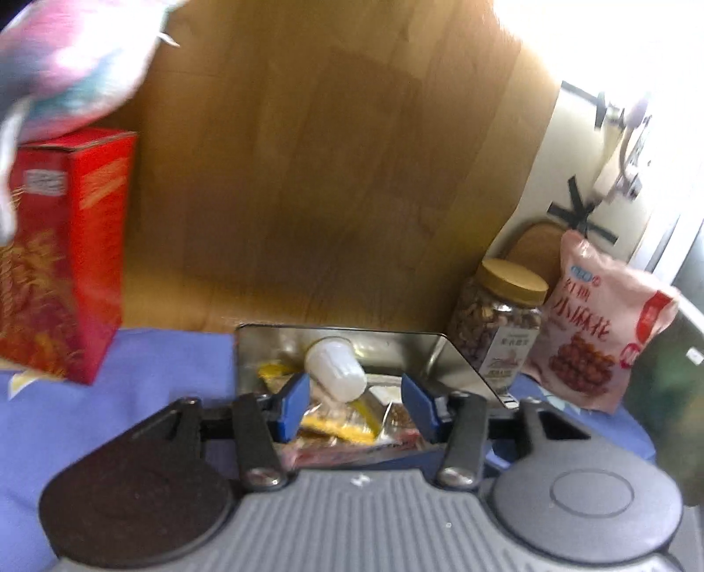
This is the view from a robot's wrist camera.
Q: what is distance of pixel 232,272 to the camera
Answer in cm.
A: around 32.7 centimeters
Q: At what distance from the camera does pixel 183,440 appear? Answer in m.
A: around 0.068 meters
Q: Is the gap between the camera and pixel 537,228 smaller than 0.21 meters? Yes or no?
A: no
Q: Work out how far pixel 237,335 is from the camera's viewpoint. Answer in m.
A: around 0.218 meters
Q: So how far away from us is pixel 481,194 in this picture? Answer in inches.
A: around 13.4 inches
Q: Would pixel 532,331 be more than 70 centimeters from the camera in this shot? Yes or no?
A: no
